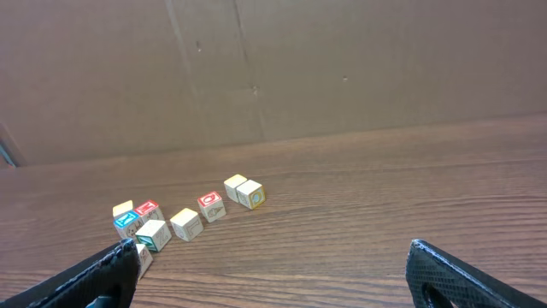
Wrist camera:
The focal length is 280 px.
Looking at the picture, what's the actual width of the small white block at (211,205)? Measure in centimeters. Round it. 3 cm
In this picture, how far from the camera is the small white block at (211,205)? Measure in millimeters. 409 mm
